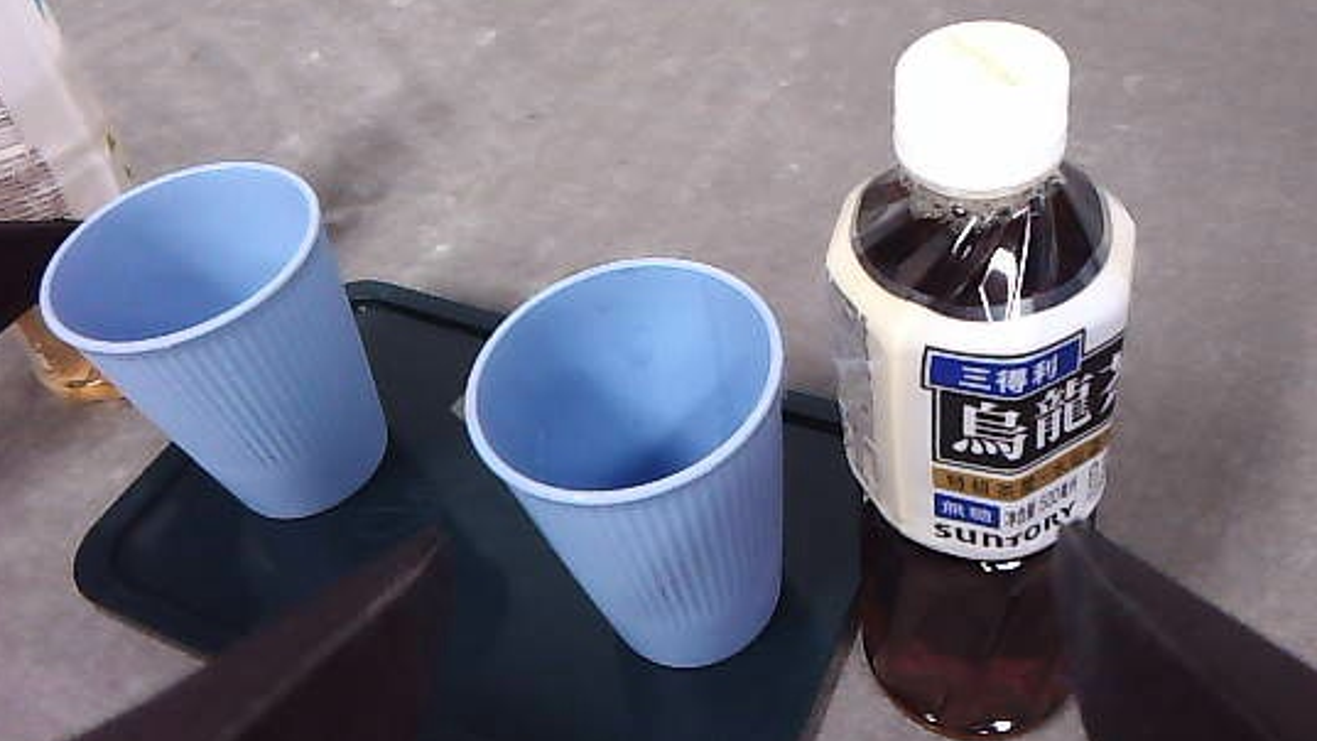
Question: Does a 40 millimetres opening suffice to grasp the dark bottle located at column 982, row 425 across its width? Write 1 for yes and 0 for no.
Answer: 0

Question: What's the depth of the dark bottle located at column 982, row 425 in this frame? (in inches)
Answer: ~8.5 inches

